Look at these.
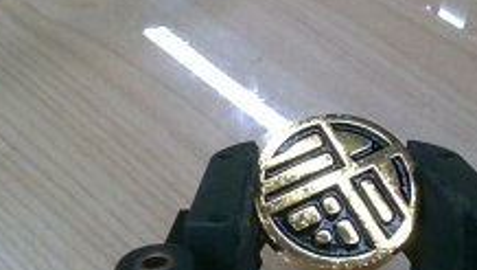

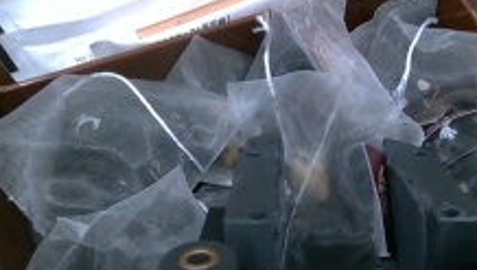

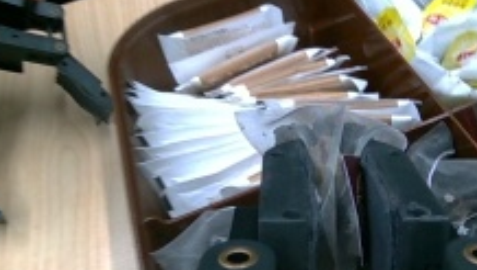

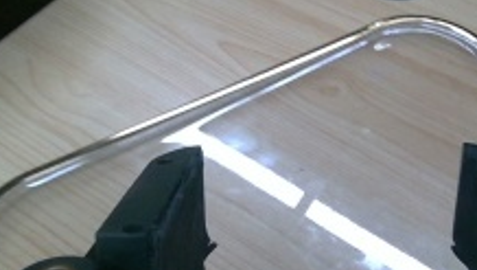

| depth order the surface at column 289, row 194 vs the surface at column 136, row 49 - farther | The surface at column 136, row 49. |
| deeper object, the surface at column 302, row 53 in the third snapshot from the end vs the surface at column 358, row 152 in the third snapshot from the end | The surface at column 302, row 53 in the third snapshot from the end. |
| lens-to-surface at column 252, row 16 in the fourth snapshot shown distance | 25.2 cm. |
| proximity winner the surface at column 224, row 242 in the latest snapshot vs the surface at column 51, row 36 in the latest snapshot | The surface at column 224, row 242 in the latest snapshot. |
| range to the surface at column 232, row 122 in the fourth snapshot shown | 21.5 cm. |
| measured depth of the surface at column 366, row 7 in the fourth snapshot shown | 25.2 cm. |
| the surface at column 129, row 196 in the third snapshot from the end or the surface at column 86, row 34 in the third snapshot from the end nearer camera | The surface at column 129, row 196 in the third snapshot from the end. |
